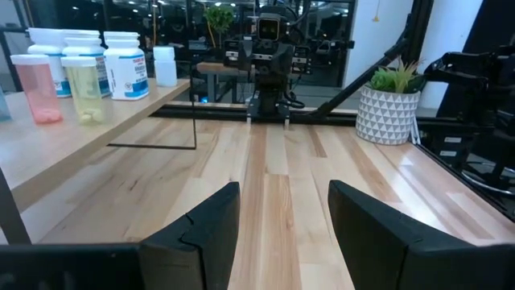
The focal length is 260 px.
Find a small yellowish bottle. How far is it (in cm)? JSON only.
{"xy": [79, 65], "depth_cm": 22.7}
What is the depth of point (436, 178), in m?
0.489
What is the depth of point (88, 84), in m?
0.239
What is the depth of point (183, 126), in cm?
69.3
